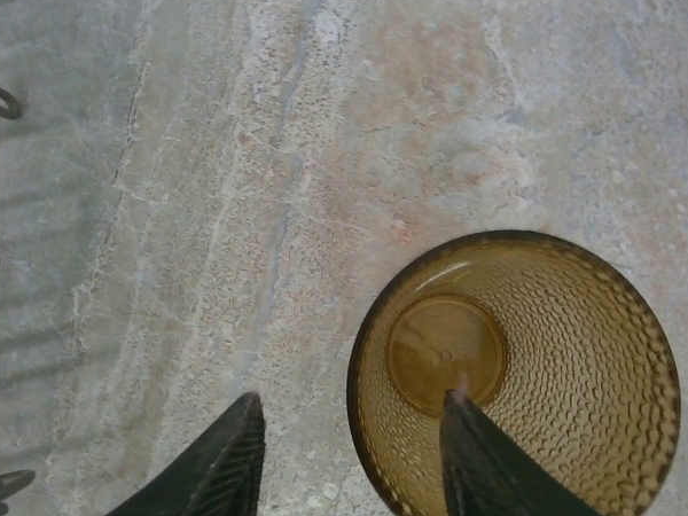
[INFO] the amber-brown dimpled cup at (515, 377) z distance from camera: 16.5 cm
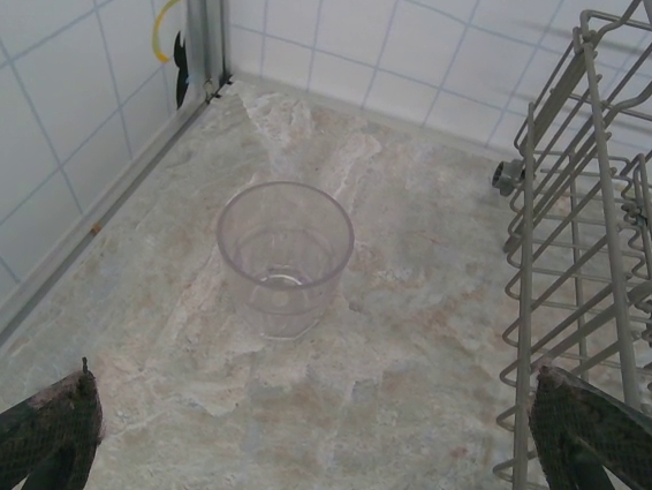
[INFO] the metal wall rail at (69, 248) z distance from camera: 40.8 cm
